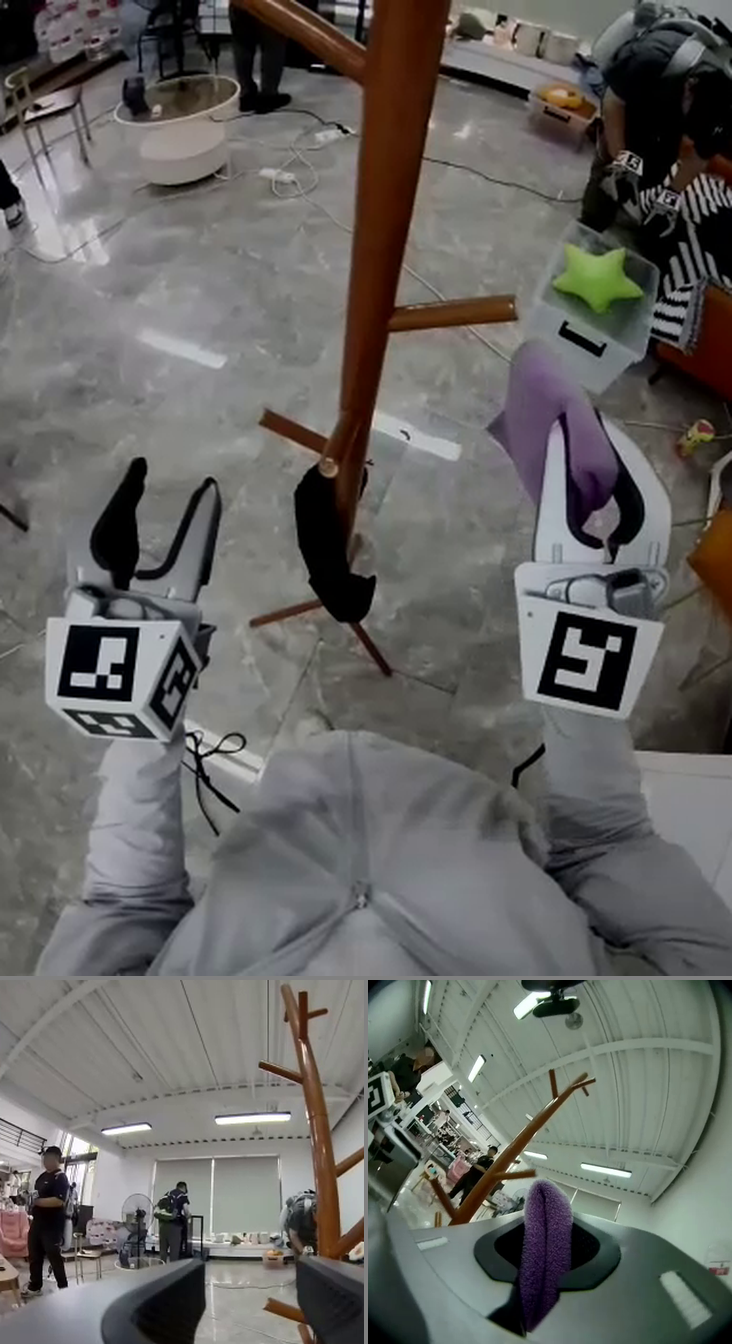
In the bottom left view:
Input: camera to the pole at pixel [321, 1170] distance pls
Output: 177 mm
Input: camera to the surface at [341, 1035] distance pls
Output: 1062 mm
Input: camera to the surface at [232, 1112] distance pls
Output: 2949 mm
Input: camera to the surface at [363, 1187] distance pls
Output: 1467 mm
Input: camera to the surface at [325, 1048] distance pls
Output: 1287 mm
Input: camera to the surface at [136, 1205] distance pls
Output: 3584 mm
